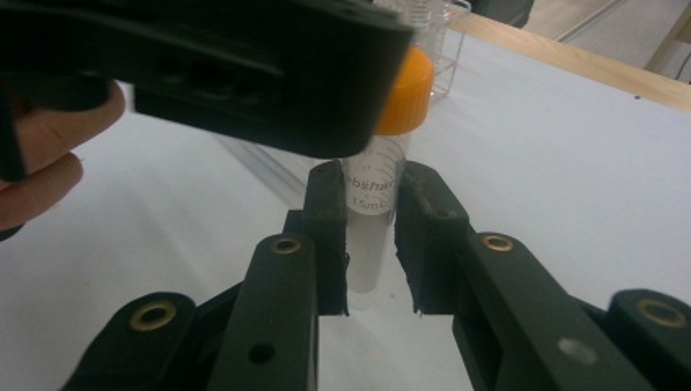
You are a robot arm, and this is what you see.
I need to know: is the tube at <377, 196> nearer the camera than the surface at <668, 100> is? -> Yes.
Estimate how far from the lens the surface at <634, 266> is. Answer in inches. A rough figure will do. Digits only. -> 8
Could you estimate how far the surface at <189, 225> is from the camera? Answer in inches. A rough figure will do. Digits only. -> 8
